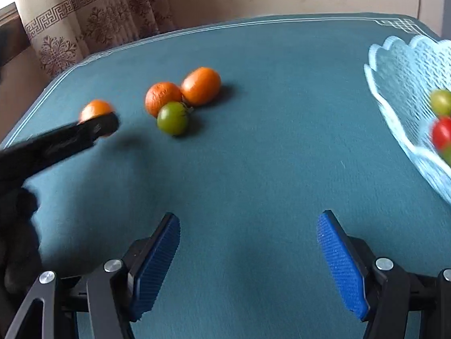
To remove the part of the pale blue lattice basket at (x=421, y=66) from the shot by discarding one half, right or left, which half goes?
right
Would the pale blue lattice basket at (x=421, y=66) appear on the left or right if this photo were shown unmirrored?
right
